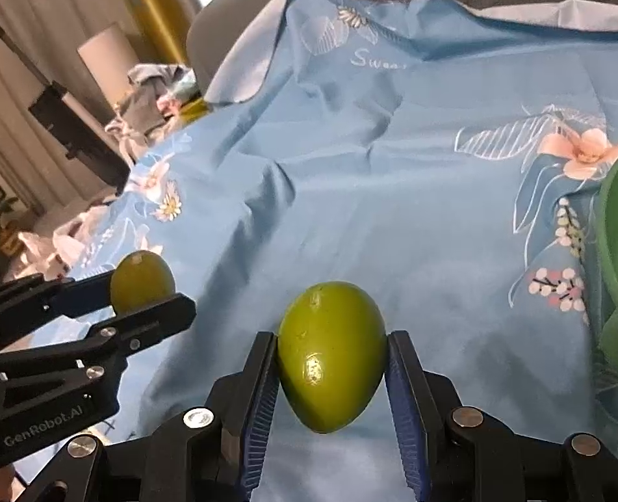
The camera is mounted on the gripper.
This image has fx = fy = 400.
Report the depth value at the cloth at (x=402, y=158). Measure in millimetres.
364 mm.

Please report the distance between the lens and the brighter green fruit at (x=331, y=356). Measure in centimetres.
10.6 cm.

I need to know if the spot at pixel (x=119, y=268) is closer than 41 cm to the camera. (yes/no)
Yes.

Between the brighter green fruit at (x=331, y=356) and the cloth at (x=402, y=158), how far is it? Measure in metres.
0.295 m.

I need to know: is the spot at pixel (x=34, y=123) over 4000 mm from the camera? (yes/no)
No.

